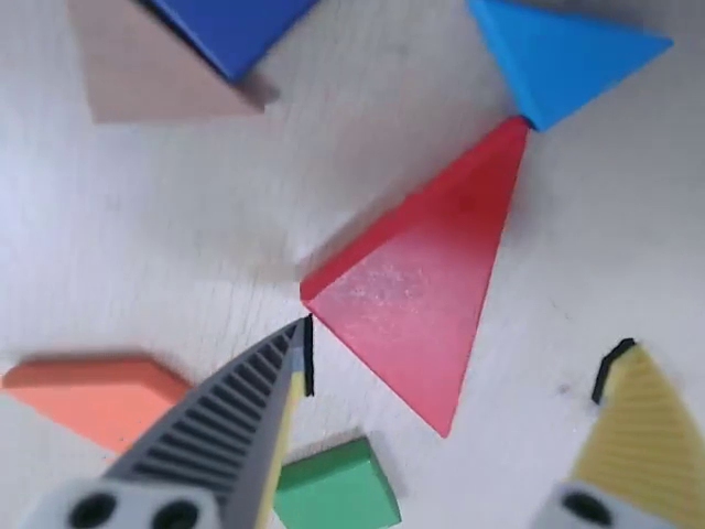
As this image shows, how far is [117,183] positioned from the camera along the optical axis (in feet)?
0.368

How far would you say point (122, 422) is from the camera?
136 mm

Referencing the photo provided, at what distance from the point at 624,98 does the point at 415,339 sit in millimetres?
78

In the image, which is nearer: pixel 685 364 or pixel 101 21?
pixel 101 21

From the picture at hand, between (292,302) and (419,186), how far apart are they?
0.045m

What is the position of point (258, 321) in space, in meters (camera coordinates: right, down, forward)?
(-0.022, 0.017, 0.134)

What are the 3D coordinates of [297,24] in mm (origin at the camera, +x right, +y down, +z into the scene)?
(-9, -48, 103)

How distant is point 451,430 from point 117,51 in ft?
0.456

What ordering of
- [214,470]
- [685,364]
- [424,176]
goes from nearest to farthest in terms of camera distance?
[214,470]
[424,176]
[685,364]

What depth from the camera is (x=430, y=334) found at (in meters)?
0.136

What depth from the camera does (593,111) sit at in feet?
0.391

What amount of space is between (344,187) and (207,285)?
1.67 inches

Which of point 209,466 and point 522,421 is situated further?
point 522,421

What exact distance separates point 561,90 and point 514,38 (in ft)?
0.054

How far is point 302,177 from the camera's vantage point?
0.118m

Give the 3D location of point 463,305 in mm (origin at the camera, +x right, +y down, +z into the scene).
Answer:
(33, 13, 134)

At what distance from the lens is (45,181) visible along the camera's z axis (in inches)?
4.33

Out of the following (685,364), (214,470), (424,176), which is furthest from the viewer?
(685,364)

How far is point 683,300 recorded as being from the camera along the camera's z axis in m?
0.149

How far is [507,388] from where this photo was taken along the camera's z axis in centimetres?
15.6

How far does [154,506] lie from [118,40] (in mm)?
82

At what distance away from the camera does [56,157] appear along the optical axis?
108mm

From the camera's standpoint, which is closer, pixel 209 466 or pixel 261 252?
pixel 209 466
